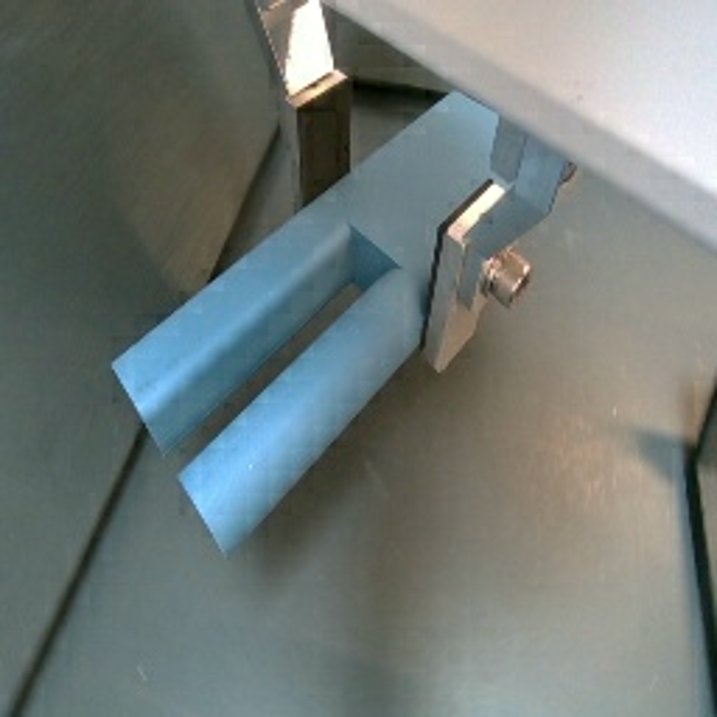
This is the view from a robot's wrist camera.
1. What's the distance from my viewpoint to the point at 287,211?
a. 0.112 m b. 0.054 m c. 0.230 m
c
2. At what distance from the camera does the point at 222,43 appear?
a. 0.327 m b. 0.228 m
b
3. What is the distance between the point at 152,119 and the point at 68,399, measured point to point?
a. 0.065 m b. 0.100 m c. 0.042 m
b
